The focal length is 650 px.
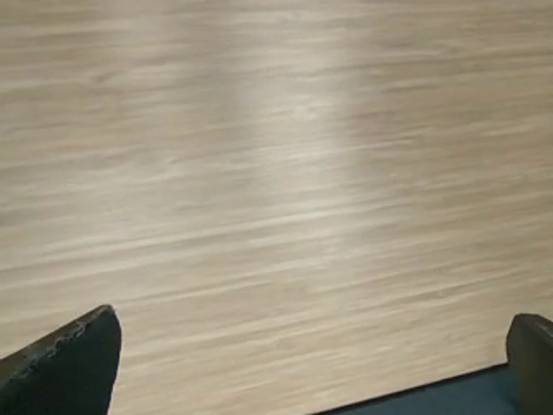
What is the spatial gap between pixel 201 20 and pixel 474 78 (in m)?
0.161

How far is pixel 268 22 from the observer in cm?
34.0

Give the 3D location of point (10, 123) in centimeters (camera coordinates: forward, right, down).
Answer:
(31.9, -12.4, -3.9)

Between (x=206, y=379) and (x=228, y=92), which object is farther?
(x=206, y=379)

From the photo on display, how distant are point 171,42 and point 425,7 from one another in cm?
14.0

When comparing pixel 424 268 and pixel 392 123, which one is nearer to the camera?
pixel 392 123

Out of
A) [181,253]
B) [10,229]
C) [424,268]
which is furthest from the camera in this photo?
[424,268]

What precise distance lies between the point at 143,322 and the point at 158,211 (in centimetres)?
6.3

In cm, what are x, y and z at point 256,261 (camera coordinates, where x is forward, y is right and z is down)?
(37.0, -1.1, 3.1)

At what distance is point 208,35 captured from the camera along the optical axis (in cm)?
33.3

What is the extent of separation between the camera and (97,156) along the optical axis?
0.333 meters

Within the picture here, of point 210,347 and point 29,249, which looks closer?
point 29,249

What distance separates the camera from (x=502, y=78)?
0.386 metres

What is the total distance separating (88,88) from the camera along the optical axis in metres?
0.325

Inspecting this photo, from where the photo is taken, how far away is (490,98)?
0.387 m

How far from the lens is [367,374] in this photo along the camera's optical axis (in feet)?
1.349

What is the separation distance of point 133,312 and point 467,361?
22.6 centimetres

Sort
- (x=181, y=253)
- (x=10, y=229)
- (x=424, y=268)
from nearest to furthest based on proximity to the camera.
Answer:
1. (x=10, y=229)
2. (x=181, y=253)
3. (x=424, y=268)

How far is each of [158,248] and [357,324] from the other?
0.132m

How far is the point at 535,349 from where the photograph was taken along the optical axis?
0.128 m

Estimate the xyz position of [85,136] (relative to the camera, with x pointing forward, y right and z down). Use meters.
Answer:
(0.329, -0.092, -0.034)

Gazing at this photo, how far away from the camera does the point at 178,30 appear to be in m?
0.329

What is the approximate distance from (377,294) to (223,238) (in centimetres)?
10.5
